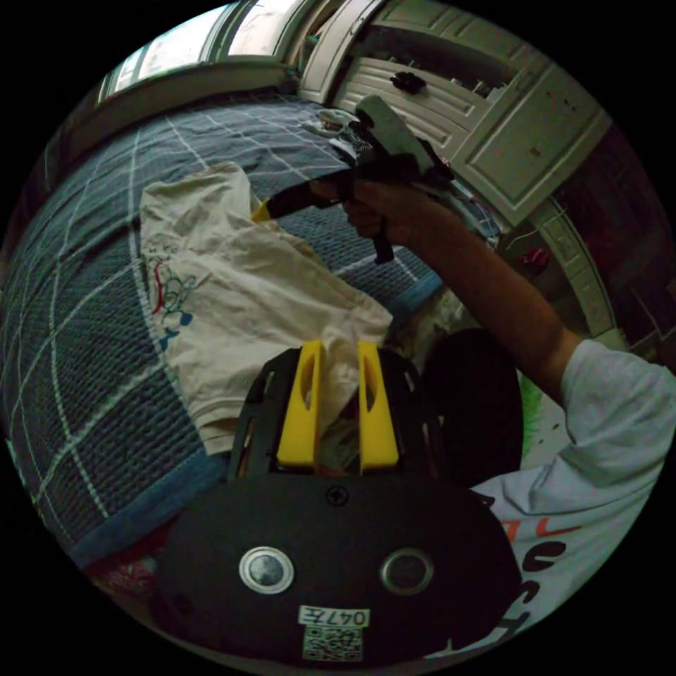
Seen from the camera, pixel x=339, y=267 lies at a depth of 35.6 centimeters.
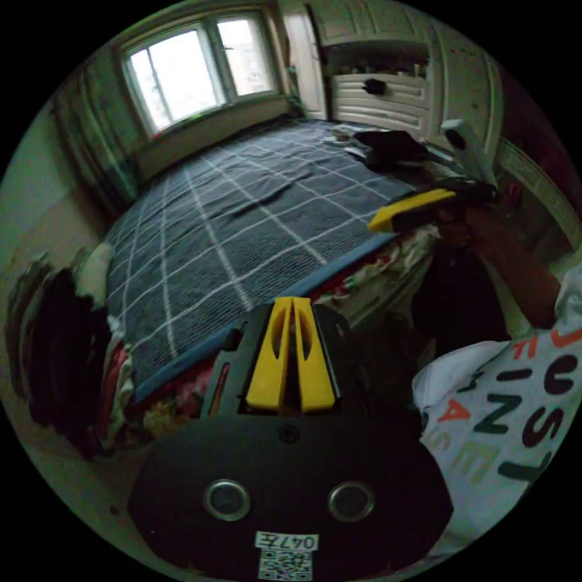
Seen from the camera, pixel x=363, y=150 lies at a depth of 79.2 centimeters.
